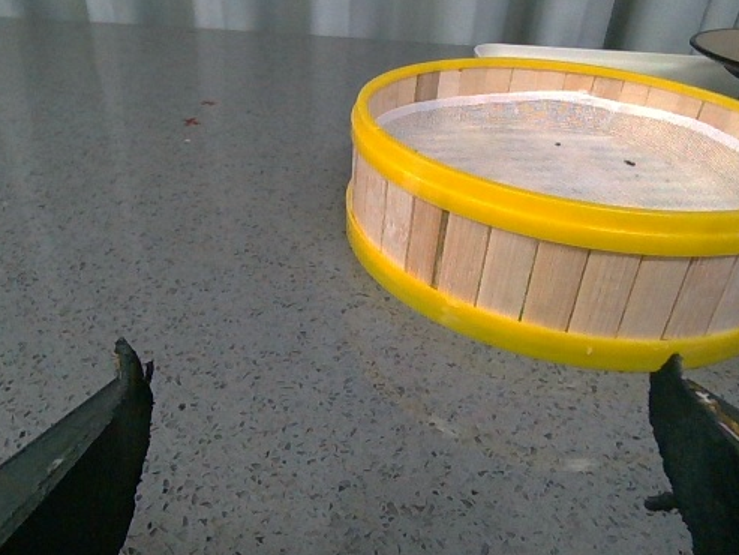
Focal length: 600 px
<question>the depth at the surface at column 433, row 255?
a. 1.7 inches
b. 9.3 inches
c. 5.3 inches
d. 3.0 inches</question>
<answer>b</answer>
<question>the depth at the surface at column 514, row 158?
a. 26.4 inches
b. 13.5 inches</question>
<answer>b</answer>
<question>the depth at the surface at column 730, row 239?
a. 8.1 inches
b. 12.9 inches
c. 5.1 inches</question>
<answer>a</answer>
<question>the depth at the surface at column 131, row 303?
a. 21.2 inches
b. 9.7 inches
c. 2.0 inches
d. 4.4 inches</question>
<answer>b</answer>
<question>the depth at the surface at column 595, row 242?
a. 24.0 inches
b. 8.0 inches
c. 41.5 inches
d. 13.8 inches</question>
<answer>b</answer>
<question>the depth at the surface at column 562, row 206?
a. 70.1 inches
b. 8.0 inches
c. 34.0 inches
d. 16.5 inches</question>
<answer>b</answer>
